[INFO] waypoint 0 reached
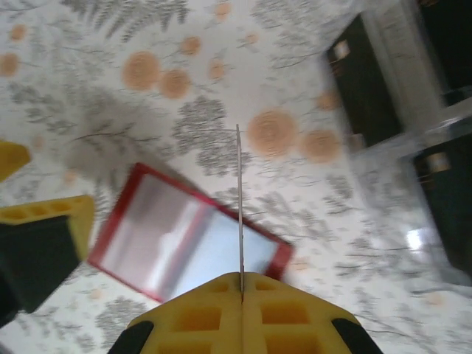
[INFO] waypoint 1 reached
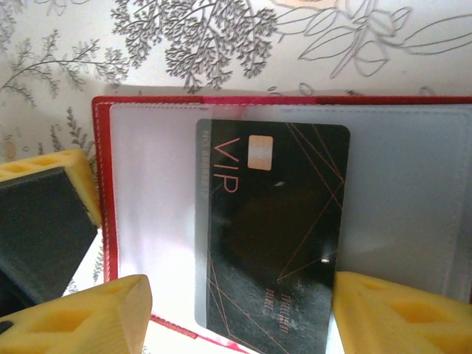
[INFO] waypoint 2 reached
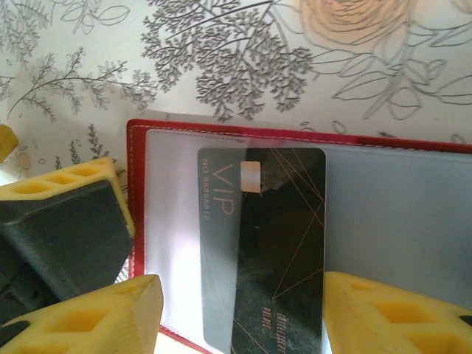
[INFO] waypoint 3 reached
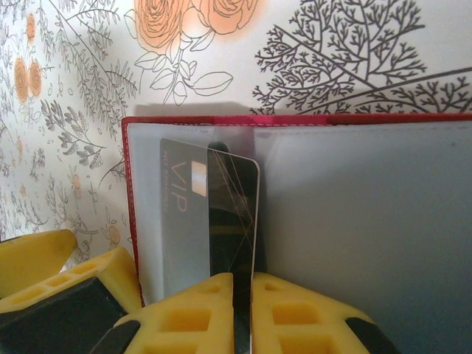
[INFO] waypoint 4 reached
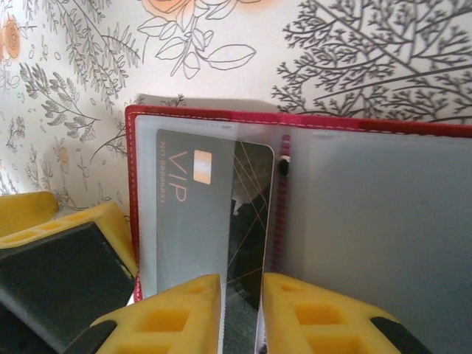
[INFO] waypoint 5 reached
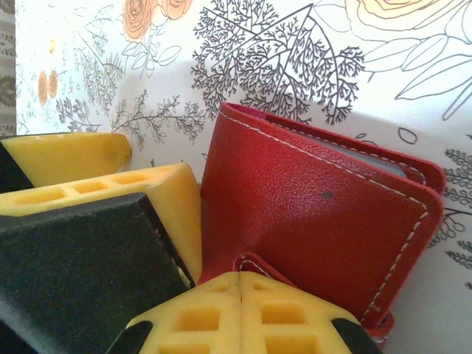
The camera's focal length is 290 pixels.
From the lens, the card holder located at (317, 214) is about eight centimetres away.
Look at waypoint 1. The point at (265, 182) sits nine centimetres from the camera.
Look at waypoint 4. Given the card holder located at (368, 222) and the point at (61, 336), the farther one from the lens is the point at (61, 336).
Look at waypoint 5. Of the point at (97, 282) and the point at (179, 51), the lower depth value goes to the point at (97, 282).
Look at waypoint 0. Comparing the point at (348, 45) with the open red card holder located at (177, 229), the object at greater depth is the open red card holder located at (177, 229).
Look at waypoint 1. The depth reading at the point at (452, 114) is seven centimetres.
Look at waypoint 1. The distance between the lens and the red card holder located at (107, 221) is fourteen centimetres.
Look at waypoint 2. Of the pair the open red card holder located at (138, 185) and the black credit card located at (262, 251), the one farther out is the open red card holder.
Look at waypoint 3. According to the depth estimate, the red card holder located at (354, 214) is eight centimetres from the camera.
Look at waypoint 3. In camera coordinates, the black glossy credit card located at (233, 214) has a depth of ten centimetres.
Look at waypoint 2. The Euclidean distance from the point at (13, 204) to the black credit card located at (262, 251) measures eight centimetres.
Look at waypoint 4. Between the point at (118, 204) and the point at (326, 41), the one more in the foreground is the point at (326, 41).
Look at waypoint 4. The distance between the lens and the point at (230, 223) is eleven centimetres.
